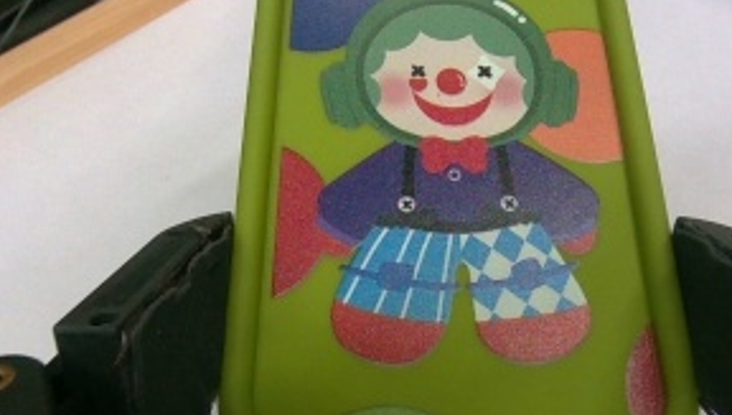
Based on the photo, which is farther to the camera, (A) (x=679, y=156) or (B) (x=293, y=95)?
(A) (x=679, y=156)

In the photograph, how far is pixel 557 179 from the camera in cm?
8.9

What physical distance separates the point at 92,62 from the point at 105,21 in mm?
73

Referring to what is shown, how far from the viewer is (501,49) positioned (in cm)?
10.0

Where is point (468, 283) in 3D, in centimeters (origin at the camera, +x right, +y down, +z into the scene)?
(1.6, 1.2, 8.4)

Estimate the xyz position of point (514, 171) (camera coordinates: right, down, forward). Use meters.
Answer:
(0.025, -0.006, 0.090)

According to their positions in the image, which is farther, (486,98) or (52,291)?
(52,291)

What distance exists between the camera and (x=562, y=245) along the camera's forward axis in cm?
8.6

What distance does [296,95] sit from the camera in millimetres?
98

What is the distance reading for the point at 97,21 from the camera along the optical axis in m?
0.38

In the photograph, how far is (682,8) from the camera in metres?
0.24

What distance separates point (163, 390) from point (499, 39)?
0.08 meters

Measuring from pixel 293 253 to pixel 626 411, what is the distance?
0.06m

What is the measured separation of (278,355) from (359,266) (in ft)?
0.06

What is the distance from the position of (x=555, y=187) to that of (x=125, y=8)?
1.221ft

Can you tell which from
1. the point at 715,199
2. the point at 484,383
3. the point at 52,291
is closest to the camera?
the point at 484,383

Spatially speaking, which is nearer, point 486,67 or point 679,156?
point 486,67

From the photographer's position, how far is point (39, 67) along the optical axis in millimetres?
354

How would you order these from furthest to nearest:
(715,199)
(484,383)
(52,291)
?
(52,291) > (715,199) > (484,383)

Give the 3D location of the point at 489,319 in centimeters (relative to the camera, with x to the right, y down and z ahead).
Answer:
(1.9, 1.7, 8.2)

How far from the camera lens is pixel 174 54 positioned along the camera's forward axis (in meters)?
0.31

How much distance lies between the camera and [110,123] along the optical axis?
0.926ft

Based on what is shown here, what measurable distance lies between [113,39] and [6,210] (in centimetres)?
14.0
